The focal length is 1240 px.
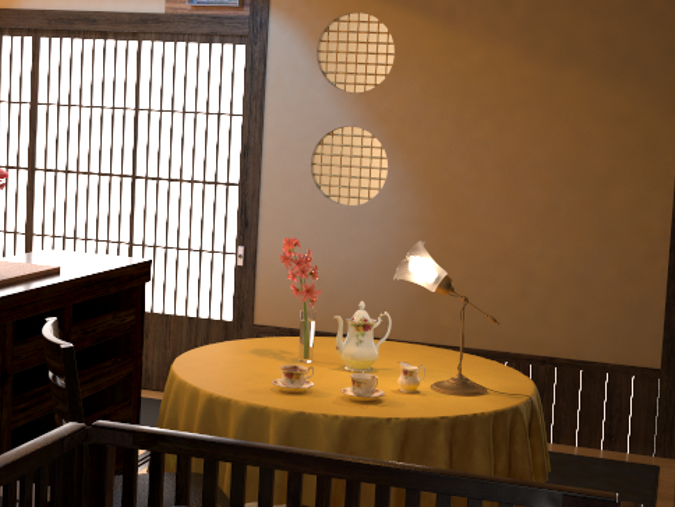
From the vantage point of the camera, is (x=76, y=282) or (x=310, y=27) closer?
(x=76, y=282)

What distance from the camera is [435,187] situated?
641 centimetres

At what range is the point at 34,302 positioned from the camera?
13.9ft

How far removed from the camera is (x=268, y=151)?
6.65 m

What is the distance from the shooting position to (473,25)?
20.6 ft

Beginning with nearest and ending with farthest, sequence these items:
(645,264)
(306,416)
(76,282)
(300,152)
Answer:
(306,416) < (76,282) < (645,264) < (300,152)

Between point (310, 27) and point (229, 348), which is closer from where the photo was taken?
point (229, 348)

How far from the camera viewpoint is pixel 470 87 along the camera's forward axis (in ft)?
20.7

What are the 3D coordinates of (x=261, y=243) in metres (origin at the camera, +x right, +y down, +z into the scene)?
(-0.41, -0.05, 6.71)

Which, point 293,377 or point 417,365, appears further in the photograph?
point 417,365

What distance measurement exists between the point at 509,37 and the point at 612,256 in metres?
1.21

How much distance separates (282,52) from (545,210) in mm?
1622

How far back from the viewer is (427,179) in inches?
253

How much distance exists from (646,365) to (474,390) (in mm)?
2220

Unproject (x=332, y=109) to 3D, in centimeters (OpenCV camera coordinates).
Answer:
(-3, -76, 653)

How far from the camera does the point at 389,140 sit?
21.2ft

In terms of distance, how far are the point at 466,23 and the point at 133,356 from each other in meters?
2.49

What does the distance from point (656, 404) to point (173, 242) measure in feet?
12.6

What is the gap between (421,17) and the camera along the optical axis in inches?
250

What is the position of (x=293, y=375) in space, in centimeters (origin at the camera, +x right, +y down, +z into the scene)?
(-15, 40, 411)

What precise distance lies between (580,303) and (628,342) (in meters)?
0.30

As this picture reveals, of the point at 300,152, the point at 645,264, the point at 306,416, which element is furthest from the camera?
the point at 300,152

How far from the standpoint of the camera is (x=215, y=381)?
4.21m
